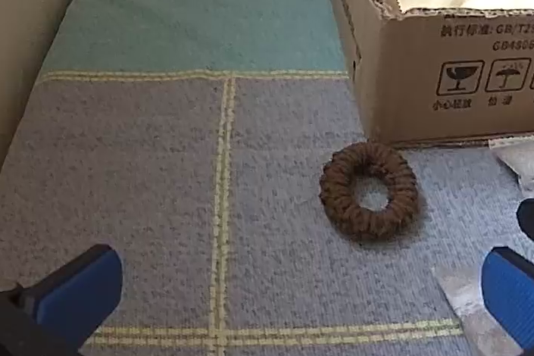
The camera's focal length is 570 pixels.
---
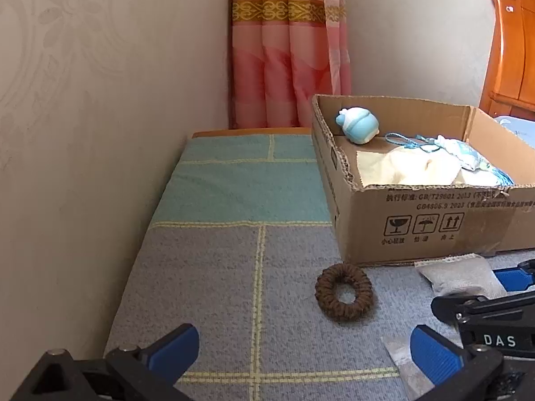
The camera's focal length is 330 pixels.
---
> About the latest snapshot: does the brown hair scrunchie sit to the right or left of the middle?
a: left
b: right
b
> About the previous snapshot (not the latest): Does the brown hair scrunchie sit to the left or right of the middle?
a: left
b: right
b
